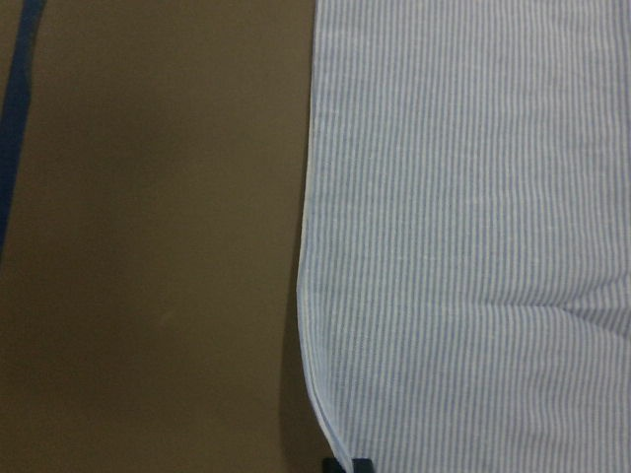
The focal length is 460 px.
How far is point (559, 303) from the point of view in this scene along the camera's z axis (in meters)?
0.180

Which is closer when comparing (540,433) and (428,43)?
(540,433)

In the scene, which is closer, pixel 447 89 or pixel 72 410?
pixel 72 410

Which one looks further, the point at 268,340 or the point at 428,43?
the point at 428,43

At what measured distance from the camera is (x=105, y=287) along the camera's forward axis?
0.564 ft

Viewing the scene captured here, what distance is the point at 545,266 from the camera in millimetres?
179

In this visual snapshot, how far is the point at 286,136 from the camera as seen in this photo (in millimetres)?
185

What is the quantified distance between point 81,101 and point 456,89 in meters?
0.153

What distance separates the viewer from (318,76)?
19.0cm

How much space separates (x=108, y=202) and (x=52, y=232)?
0.077 ft

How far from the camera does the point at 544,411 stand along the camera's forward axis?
0.172 meters

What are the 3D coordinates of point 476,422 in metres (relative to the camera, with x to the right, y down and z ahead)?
(0.060, 0.068, 0.170)

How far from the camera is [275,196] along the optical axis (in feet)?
0.593

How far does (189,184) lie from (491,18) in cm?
14.7

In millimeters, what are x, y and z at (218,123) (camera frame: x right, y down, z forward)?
(-39, -46, 184)

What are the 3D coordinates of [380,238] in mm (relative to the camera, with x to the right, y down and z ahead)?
(25, 0, 180)

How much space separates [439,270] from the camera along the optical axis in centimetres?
17.9

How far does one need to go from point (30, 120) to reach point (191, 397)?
12.5 centimetres

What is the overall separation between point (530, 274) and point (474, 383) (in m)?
0.048

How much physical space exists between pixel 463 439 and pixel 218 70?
6.78 inches

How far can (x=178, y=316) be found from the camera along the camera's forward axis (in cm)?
17.2
